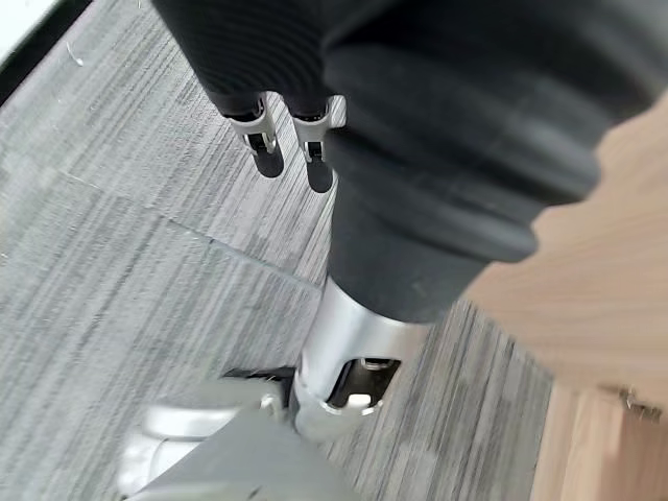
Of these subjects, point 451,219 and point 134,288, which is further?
point 134,288

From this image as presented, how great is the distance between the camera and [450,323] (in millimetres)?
643

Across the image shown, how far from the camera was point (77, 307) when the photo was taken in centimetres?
53.0

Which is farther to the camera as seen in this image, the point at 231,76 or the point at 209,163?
the point at 209,163

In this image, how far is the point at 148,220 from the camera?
580mm

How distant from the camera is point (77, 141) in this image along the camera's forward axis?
588 millimetres

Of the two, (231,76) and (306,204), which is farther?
(306,204)

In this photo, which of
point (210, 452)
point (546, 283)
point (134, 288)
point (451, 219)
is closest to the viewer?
point (451, 219)

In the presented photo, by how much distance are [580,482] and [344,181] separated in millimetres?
751

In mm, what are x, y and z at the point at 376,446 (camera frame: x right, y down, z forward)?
(61, 308, 567)

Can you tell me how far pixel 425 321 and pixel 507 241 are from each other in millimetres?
39

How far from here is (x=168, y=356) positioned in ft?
1.76

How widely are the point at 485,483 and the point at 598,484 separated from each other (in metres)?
0.19

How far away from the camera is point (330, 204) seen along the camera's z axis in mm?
653

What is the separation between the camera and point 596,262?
372mm

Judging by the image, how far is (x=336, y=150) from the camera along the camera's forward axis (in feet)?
0.22

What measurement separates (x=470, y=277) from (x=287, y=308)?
524 mm

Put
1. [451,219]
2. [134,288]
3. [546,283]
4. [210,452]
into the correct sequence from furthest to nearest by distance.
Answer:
1. [134,288]
2. [546,283]
3. [210,452]
4. [451,219]

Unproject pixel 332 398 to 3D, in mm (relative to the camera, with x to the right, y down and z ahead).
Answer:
(-4, 53, 134)

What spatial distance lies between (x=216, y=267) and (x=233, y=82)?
543 millimetres

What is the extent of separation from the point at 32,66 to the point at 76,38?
0.339ft

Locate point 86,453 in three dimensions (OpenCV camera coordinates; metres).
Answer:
(-0.383, 0.278, 0.490)

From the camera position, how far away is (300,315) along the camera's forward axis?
0.59 m
